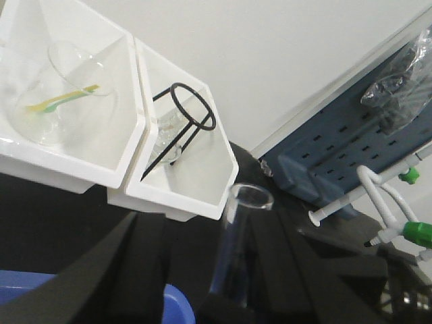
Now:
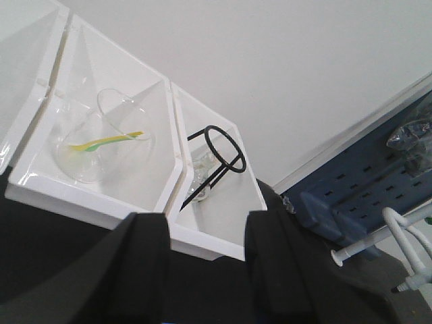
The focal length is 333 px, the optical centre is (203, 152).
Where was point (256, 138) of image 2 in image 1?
[231, 101]
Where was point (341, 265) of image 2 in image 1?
[318, 225]
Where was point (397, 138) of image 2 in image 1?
[371, 94]
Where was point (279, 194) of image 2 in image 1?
[257, 159]
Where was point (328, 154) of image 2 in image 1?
[304, 116]
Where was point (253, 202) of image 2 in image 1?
[225, 161]
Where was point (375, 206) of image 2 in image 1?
[352, 167]
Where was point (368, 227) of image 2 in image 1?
[346, 188]
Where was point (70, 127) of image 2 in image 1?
[25, 87]
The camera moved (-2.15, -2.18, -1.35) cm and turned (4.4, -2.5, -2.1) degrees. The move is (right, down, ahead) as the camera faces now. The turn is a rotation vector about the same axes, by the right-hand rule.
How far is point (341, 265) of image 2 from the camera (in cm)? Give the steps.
In image 1: (318, 225)
Lens distortion: small
Corrected for the turn = (318, 225) rotated by (-4.4, 2.5, 2.1) degrees = (334, 258)
Disparity in x = 334 - 341 = -7 px, too small to triangulate
Depth by eye ≈ 84.1 cm
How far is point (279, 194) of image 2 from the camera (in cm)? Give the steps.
In image 1: (257, 159)
Lens distortion: small
Corrected for the turn = (257, 159) rotated by (-4.4, 2.5, 2.1) degrees = (272, 187)
Disparity in x = 272 - 279 = -7 px, too small to triangulate
Depth by eye ≈ 84.8 cm
